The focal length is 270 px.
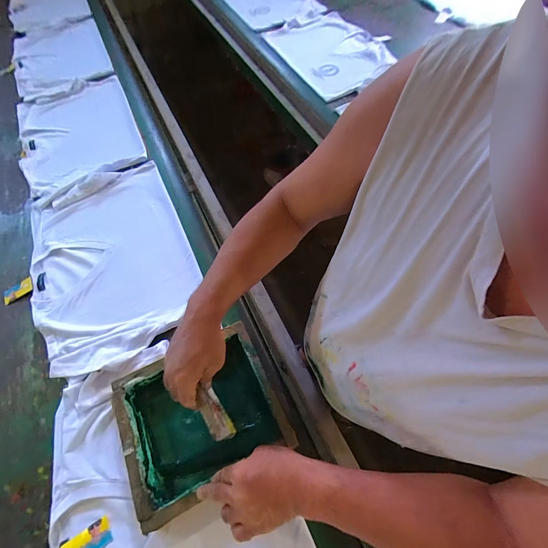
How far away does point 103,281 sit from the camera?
0.646m

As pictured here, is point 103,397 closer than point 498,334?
No

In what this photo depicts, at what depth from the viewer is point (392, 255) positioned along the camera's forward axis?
282 millimetres

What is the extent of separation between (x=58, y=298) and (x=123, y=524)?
46.3cm

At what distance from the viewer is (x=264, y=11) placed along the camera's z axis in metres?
1.214

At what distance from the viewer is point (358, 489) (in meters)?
0.341

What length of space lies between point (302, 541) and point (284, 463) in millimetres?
155

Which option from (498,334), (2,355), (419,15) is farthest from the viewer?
(419,15)

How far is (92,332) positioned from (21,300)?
0.673 feet

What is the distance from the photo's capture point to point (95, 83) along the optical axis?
3.371 ft

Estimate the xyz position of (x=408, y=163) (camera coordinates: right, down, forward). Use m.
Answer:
(0.124, -0.101, 0.253)

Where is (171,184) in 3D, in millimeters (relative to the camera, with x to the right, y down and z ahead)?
(-292, -253, 781)

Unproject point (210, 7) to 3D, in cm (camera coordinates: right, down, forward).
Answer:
(-28.3, -119.3, 123.0)

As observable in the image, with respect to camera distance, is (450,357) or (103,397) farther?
(103,397)

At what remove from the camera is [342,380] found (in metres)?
0.398

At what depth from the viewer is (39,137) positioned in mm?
894

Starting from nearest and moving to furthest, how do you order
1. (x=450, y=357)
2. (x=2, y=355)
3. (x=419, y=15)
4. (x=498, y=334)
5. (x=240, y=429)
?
1. (x=498, y=334)
2. (x=450, y=357)
3. (x=240, y=429)
4. (x=2, y=355)
5. (x=419, y=15)

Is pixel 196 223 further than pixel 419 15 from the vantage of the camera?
No

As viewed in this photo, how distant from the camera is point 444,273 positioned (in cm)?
24.2

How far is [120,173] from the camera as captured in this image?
2.587 ft

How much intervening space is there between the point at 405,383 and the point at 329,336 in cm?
12.4

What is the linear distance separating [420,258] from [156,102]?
1.128 meters

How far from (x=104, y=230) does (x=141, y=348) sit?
0.338 m
